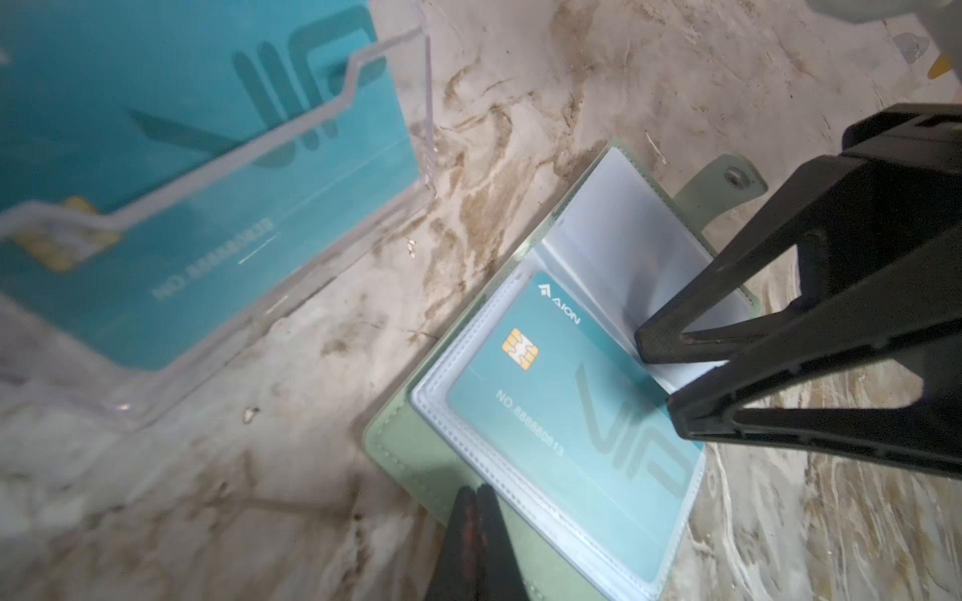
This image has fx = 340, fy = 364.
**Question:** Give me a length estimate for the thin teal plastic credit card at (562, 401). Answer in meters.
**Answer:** Roughly 0.090 meters.

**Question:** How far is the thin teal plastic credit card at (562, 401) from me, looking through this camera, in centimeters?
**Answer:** It's about 10.9 centimeters away.

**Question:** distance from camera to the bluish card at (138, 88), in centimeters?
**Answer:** Somewhere near 5.8 centimeters.

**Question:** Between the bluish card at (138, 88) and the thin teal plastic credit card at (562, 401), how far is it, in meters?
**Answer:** About 0.118 meters.

